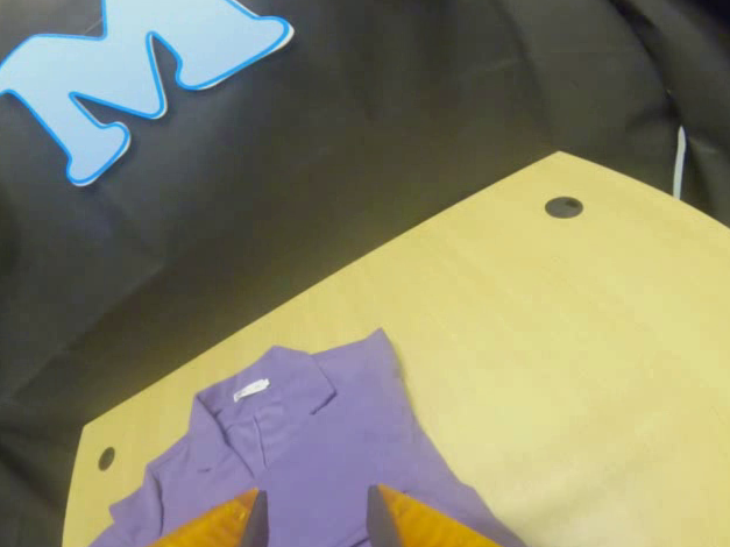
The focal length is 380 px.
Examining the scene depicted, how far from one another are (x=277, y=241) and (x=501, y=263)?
326mm

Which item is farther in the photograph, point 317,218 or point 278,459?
point 317,218

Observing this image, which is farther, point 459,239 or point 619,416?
point 459,239

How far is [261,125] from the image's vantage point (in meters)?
0.455

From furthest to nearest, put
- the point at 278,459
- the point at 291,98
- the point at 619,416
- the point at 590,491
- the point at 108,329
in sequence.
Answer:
the point at 108,329
the point at 291,98
the point at 278,459
the point at 619,416
the point at 590,491

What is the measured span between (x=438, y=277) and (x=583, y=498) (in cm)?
36.2

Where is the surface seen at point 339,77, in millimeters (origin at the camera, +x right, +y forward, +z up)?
(-23, 450, 310)

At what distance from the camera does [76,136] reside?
0.373m

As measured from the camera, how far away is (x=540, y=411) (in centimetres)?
29.4

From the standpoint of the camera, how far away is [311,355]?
0.470m

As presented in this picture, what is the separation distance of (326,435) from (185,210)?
39.2cm

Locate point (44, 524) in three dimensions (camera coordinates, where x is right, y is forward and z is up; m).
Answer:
(-1.010, 0.578, -0.873)

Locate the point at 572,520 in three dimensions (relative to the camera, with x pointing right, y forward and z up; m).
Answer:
(0.176, 0.197, -0.204)

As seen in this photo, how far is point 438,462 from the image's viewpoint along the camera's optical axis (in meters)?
0.286

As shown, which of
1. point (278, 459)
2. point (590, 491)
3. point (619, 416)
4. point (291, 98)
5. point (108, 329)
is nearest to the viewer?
point (590, 491)

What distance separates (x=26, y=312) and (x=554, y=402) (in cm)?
80.7

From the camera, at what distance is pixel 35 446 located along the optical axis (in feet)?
2.045

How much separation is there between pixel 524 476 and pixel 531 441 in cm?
3.7

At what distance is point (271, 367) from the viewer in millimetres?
476

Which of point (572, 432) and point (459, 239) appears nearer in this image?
point (572, 432)

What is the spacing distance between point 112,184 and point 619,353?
0.657 m

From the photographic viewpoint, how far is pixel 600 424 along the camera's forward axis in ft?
0.837

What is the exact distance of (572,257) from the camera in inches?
16.69
